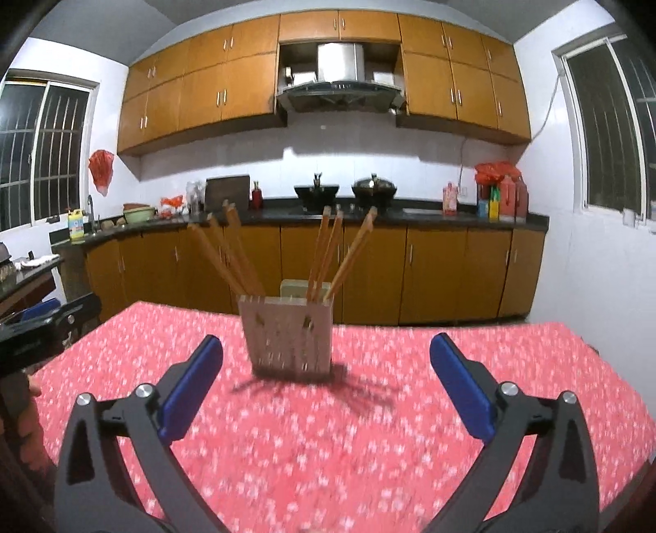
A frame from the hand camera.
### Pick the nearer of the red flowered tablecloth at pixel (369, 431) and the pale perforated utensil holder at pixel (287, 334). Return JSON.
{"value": "red flowered tablecloth"}

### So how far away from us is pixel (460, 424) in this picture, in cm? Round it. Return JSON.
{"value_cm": 26}

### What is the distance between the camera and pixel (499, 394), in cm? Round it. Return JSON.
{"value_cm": 6}

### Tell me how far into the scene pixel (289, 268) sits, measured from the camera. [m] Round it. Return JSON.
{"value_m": 1.55}

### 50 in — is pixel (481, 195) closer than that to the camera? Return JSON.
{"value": false}

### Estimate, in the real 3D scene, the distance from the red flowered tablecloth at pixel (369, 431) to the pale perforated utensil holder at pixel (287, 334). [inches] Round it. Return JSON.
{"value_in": 7}

